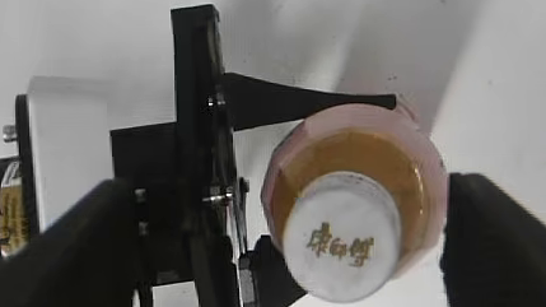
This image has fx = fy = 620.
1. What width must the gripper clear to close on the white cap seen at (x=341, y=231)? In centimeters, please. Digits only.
2.9
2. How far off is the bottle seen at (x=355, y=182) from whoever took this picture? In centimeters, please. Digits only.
16.1
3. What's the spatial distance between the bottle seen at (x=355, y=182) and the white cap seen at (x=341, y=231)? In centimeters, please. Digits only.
1.4
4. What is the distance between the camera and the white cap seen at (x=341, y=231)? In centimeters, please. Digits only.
15.3
